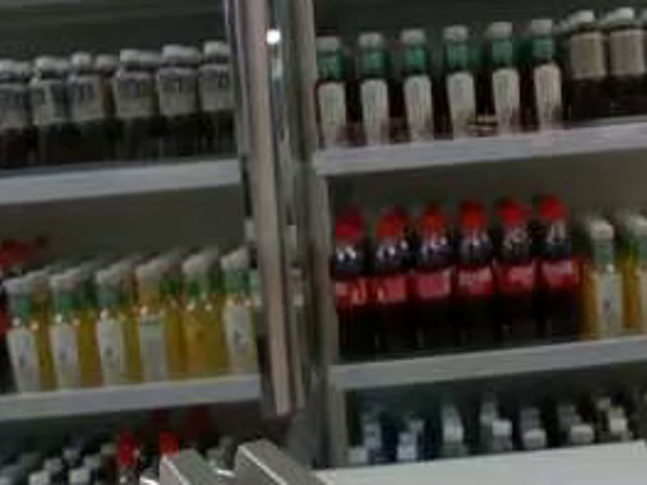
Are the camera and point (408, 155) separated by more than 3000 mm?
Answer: No.
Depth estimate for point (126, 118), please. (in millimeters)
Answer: Approximately 1425 mm.
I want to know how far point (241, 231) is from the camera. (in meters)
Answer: Its depth is about 1.699 m.
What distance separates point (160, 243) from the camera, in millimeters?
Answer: It's about 1721 mm away.
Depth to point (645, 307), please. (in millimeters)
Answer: It's 1275 mm away.
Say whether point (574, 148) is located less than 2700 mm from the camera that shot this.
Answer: Yes.
